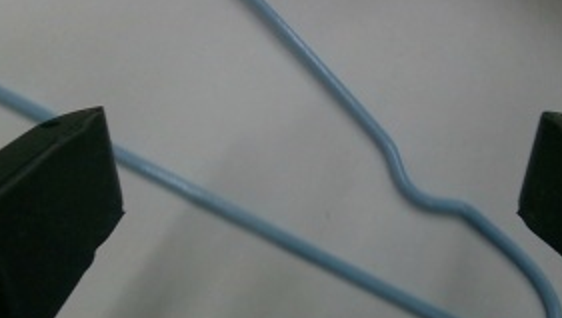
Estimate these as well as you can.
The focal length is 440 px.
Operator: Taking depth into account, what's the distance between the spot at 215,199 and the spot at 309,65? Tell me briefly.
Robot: It comes to 66 mm.
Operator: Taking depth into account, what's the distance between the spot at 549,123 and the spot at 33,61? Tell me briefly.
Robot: It comes to 159 mm.
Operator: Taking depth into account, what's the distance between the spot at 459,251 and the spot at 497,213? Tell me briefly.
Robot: It comes to 23 mm.
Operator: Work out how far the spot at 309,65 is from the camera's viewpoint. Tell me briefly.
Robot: Its depth is about 172 mm.
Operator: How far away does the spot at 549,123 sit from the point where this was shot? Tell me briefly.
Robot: That's 82 mm.
